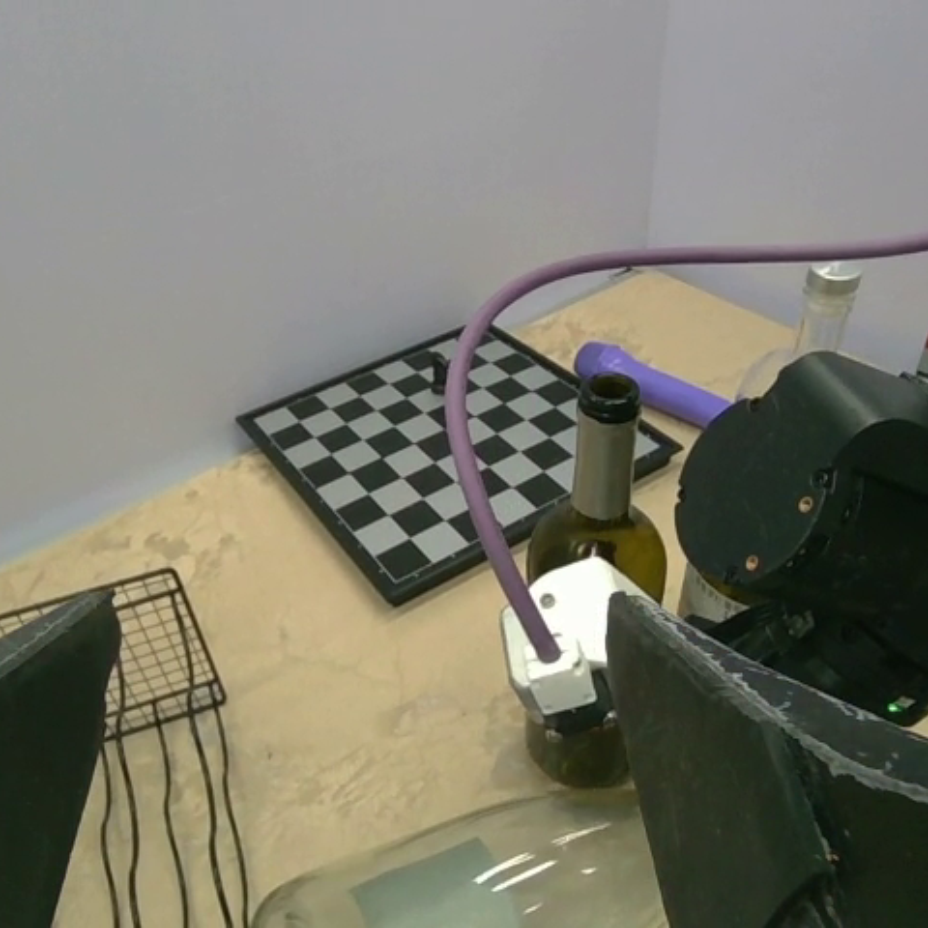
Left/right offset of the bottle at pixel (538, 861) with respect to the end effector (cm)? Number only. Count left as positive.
-8.9
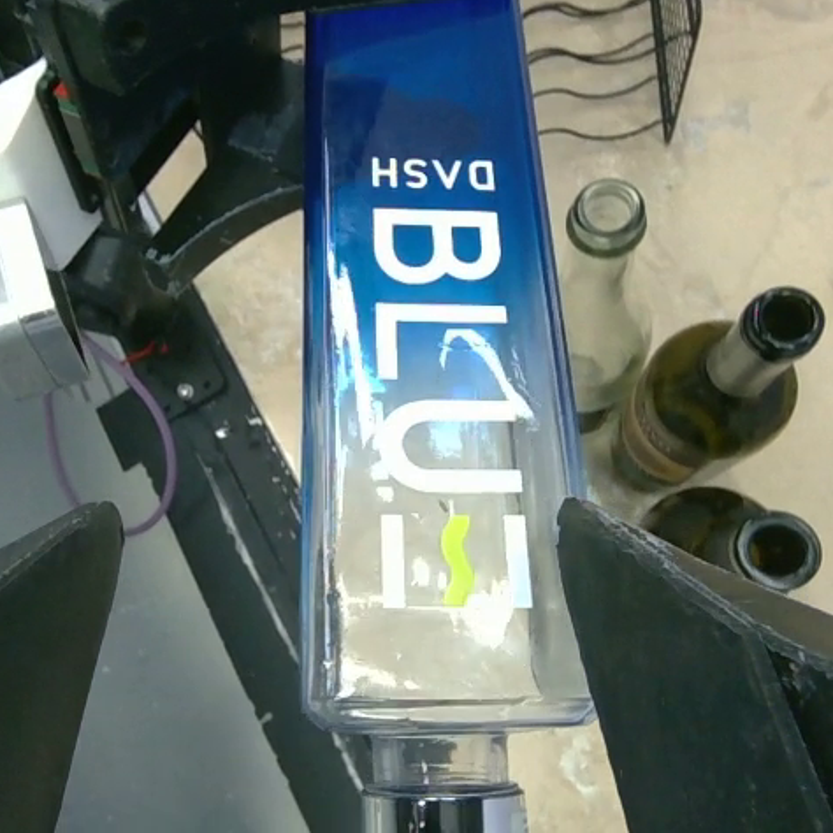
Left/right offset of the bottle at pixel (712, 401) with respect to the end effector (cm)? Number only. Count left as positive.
-18.3
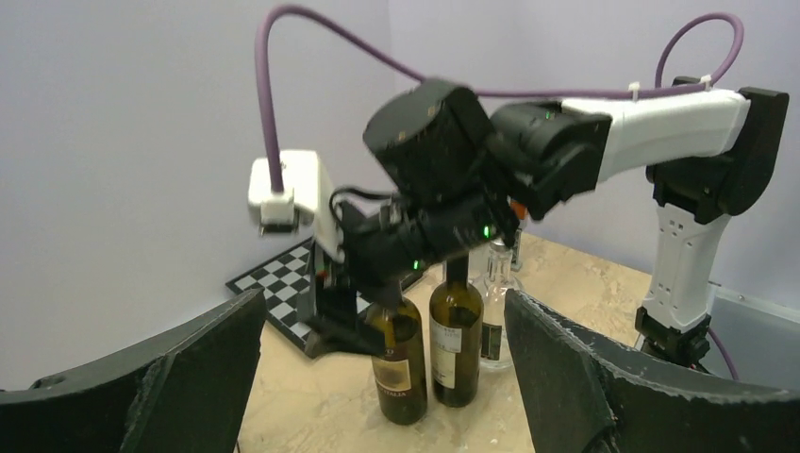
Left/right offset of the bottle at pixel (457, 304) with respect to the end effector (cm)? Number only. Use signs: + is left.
-7.4
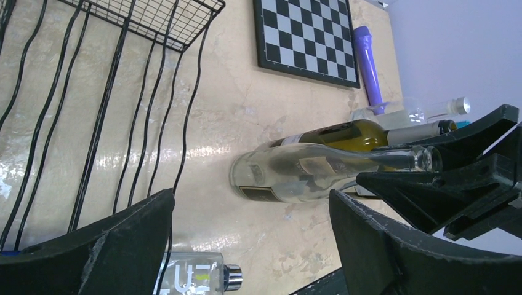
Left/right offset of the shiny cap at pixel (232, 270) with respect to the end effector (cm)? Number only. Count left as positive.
3.5
